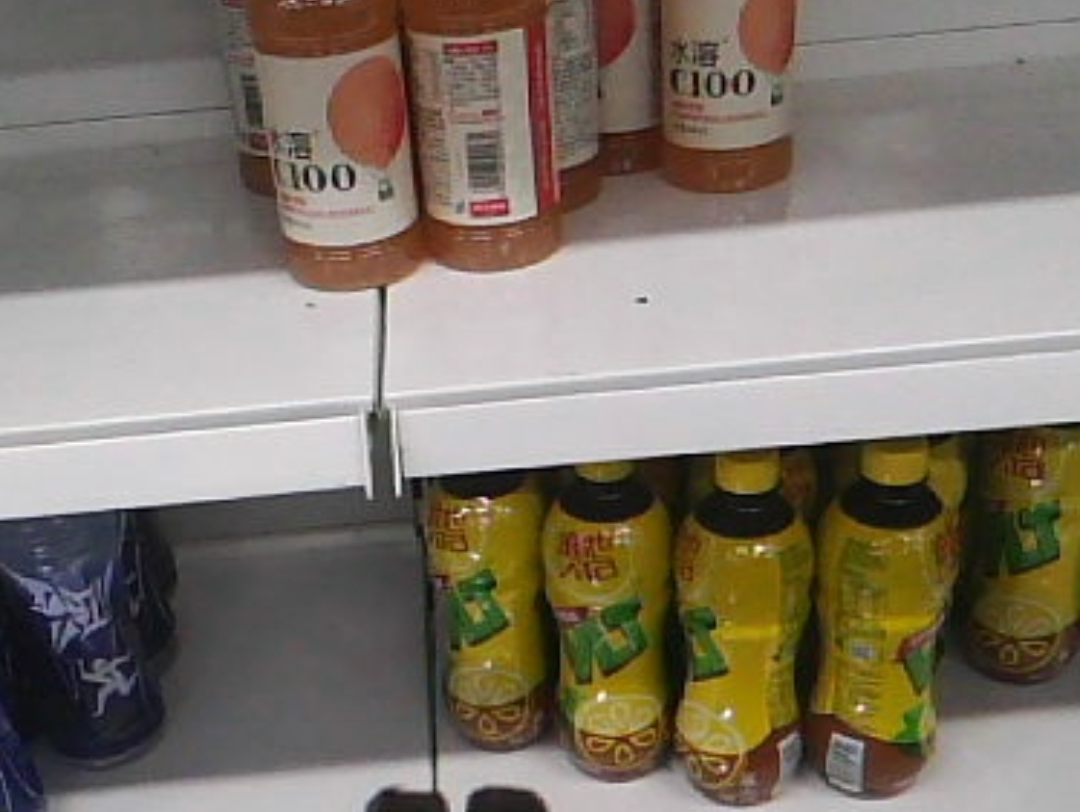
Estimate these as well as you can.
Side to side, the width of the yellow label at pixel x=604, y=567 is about 5.4cm.
